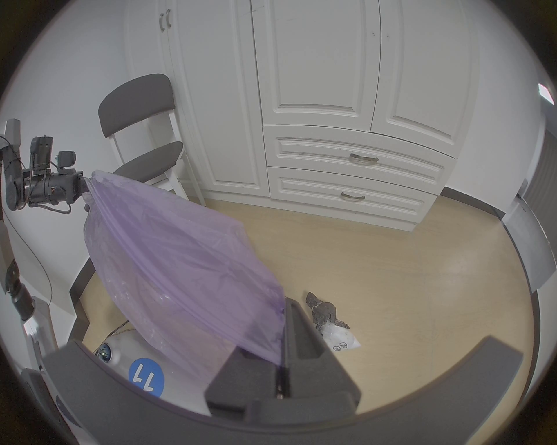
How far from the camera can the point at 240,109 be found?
495 millimetres

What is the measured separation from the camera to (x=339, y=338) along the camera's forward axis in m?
0.34

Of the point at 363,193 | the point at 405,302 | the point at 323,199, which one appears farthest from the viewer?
the point at 323,199

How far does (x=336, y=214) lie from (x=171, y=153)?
76.4cm

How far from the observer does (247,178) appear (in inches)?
29.15

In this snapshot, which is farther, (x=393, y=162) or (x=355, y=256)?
(x=355, y=256)

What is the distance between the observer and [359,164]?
52.1cm

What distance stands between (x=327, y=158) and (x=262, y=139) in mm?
274

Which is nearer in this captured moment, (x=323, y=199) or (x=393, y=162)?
(x=393, y=162)

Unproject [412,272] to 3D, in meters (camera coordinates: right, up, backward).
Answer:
(0.591, -0.219, -0.509)

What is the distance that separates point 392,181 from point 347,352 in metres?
0.65

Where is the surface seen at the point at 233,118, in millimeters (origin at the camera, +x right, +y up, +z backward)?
(-183, 429, -528)

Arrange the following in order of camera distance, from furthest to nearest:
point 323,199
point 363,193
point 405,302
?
point 323,199
point 363,193
point 405,302

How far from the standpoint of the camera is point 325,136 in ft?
1.61

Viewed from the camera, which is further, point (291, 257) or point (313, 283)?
point (291, 257)

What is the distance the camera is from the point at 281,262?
0.61m

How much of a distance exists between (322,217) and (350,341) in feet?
1.89

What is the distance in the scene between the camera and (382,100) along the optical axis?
13.28 inches

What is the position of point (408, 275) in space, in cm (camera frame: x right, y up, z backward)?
(56.1, -22.5, -50.6)

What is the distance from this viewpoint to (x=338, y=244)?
654 millimetres

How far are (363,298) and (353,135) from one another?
0.59m

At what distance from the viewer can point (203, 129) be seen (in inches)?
23.29

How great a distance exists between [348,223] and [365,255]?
19.5 centimetres
